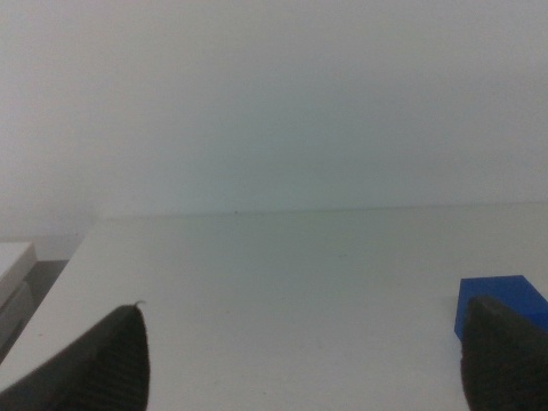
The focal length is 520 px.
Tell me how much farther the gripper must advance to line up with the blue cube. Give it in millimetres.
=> 241
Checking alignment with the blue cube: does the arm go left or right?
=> right
